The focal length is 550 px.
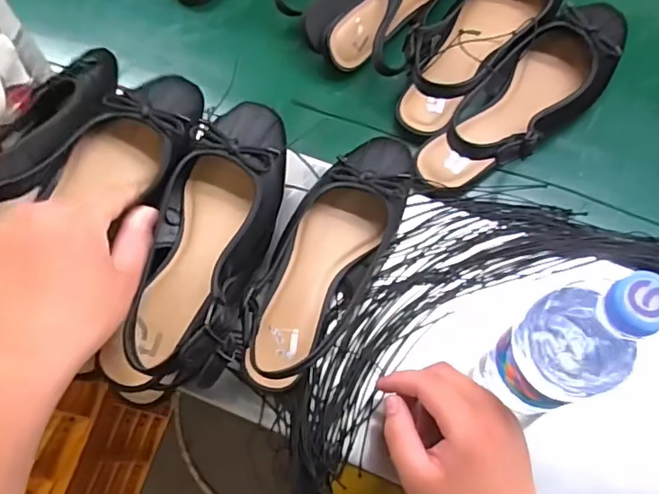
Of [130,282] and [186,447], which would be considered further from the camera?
[186,447]

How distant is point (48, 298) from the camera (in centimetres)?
32.9

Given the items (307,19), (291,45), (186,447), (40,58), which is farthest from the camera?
(186,447)

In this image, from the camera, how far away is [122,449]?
992 mm

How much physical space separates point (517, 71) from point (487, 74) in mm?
93

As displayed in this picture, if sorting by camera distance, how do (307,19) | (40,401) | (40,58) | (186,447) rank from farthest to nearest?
1. (186,447)
2. (307,19)
3. (40,58)
4. (40,401)

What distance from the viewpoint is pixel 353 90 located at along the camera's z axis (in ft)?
1.925

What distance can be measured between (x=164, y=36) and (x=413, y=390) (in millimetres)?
473

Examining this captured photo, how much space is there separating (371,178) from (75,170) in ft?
0.790

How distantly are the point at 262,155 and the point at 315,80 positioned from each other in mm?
202

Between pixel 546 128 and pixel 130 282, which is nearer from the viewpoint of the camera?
pixel 130 282

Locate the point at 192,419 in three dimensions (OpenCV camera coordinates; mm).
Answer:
(-295, 374, 1172)

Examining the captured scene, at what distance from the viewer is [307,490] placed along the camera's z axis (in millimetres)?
415

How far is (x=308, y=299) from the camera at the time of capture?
45.9 centimetres

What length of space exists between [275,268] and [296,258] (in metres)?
0.020

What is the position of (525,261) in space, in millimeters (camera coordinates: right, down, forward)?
(175, 13, 490)

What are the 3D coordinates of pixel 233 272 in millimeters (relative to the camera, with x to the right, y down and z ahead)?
(-71, 19, 403)

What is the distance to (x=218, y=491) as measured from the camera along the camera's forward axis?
1.121 m

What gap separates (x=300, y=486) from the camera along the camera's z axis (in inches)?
16.39

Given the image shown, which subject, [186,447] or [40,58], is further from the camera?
[186,447]

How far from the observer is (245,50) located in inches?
24.30

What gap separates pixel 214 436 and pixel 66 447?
407 mm

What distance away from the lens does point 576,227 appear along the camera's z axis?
0.519 meters
